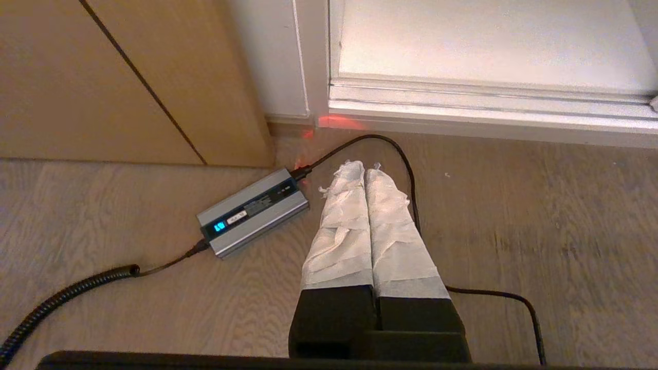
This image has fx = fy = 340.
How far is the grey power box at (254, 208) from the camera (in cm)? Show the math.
Physical span ~ 21.6 cm
Opposite edges: (206, 238), (297, 184)
Span in pixels = sqrt((297 - 206)**2 + (238 - 184)**2) = 106 px
Distance from the camera = focal length * physical span / span in pixels = 340 * 21.6 / 106 = 69.3 cm
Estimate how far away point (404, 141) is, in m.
0.828
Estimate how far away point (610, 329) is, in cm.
65.6
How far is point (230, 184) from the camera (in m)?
0.789
